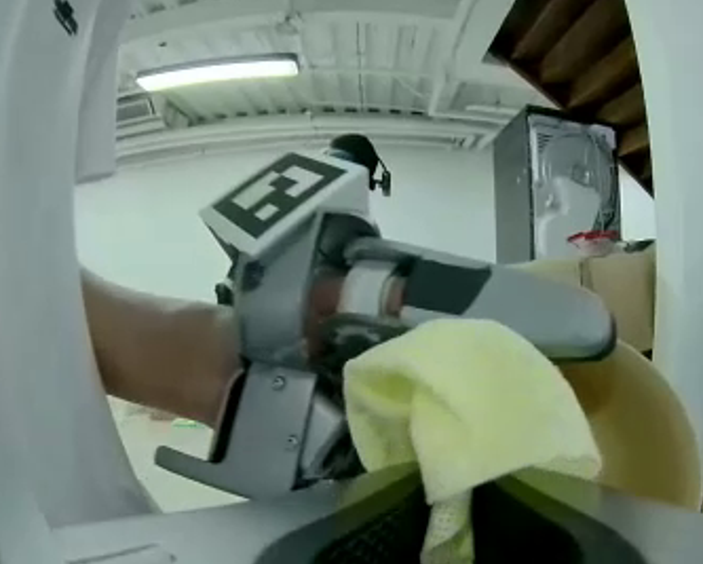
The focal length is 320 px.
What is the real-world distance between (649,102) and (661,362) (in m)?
0.685

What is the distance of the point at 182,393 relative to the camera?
0.149 metres

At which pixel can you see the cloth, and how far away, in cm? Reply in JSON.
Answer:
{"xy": [463, 406], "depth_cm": 8.6}

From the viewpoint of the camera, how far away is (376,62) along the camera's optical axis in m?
2.410

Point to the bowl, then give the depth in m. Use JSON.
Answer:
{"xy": [647, 415], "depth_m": 0.085}

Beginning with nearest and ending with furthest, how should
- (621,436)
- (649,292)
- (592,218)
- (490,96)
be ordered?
(621,436), (649,292), (592,218), (490,96)

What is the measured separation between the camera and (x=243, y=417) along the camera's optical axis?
0.391ft

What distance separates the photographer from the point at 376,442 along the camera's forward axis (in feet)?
0.339

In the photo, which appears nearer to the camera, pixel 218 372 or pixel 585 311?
pixel 585 311

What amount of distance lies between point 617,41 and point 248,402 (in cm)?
238.8

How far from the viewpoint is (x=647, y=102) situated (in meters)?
0.524

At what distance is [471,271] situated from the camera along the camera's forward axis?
106 mm

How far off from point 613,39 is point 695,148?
1.524 m

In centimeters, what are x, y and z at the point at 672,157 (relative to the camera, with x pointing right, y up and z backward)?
(70.2, 31.9, -46.4)

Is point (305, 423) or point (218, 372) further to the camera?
point (218, 372)

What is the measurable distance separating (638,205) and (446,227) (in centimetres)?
190.1

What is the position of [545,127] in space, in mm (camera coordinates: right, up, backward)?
(904, 804, -1304)

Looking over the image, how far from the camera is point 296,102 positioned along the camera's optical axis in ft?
10.431

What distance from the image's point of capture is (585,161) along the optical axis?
1.273 metres
